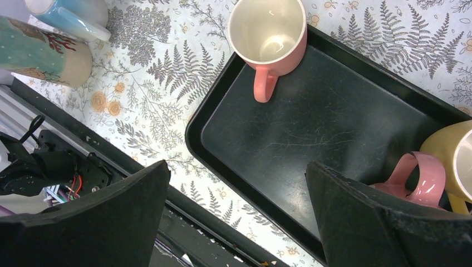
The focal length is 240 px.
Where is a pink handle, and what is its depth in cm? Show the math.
Position in the image: (266, 80)
Opposite edges: (263, 102), (267, 68)
Size in the image = sqrt((267 - 263)**2 + (102 - 68)**2) = 34 px
True size ~ 3.9 cm
Depth = focal length * true size / size in the image = 240 * 3.9 / 34 = 27.5 cm
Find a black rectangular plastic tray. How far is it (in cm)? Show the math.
Position in the image: (346, 116)
Opposite edges: (252, 204), (372, 62)
Size in the image = sqrt((372 - 252)**2 + (204 - 62)**2) = 186 px
True size ~ 23.8 cm
Depth = focal length * true size / size in the image = 240 * 23.8 / 186 = 30.7 cm
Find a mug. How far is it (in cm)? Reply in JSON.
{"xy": [268, 23], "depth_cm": 30.6}
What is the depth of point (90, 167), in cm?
44.6
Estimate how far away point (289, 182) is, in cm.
34.2
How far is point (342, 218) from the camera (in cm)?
9.8
